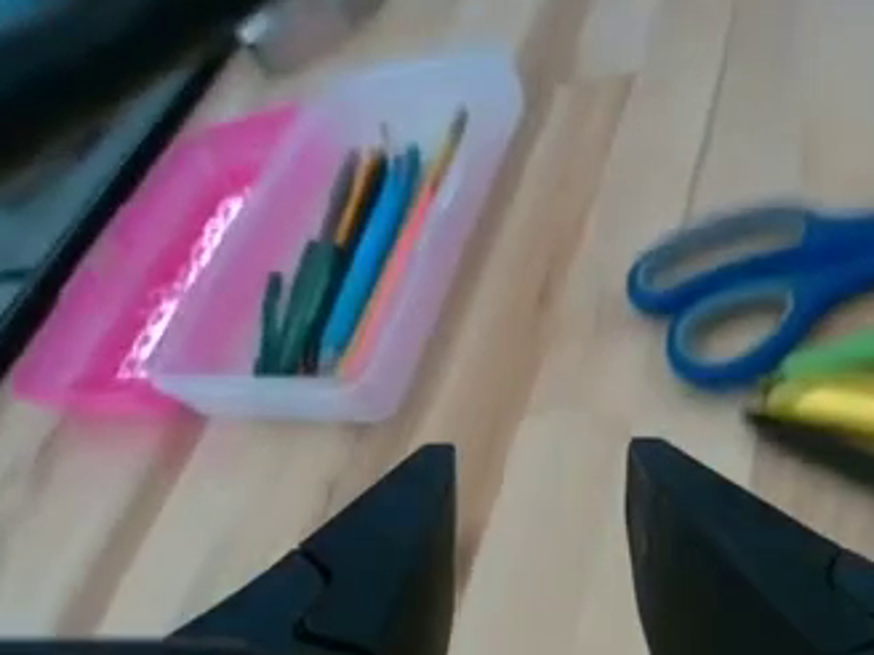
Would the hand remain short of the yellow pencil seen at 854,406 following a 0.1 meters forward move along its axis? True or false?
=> True.
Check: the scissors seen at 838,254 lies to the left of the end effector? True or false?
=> False.
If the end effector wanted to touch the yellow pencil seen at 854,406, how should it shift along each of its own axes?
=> Right: 0.102 meters, then down: 0.050 meters, then forward: 0.133 meters.
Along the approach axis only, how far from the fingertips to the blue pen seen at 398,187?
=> 0.341 meters.
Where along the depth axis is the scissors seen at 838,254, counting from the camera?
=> 0.289 meters.
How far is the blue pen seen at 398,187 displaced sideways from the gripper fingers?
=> Left: 0.046 meters.
